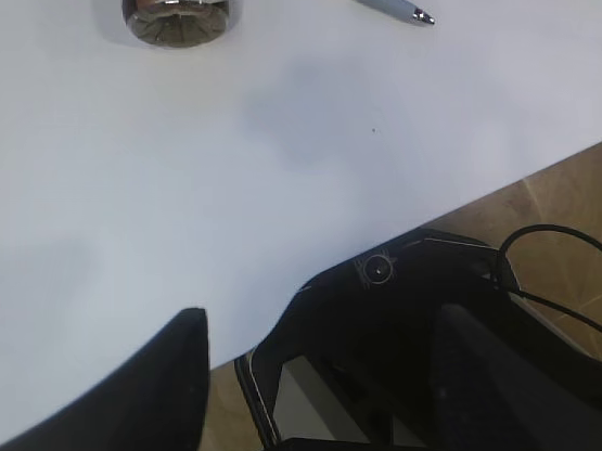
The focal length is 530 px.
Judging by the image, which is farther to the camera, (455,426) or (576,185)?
(576,185)

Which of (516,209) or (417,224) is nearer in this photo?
(417,224)

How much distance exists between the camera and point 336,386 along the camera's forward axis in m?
0.817

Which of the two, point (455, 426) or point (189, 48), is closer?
point (455, 426)

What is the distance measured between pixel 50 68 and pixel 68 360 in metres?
0.169

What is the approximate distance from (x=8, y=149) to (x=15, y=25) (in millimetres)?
73

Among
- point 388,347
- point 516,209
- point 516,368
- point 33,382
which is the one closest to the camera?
point 516,368

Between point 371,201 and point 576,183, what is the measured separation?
1.077 metres

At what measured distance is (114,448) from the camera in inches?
2.77

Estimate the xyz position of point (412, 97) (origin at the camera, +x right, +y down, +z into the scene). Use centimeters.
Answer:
(7.5, -8.6, 35.2)

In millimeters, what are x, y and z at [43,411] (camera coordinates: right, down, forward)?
(-144, 104, 310)

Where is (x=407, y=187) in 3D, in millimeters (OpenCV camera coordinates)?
(70, -25, 350)

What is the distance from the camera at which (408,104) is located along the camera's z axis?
351mm

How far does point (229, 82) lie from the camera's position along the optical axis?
0.332 meters

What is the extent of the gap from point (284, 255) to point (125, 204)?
0.100 metres

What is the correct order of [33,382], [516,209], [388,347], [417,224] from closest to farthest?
[33,382], [417,224], [388,347], [516,209]

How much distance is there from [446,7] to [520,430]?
34.1 centimetres

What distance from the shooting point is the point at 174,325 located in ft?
0.355

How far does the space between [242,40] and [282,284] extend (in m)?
0.156

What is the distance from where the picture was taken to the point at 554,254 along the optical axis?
121.1cm

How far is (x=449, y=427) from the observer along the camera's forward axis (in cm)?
10.8

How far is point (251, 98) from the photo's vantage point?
1.097 ft

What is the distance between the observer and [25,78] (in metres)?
0.313
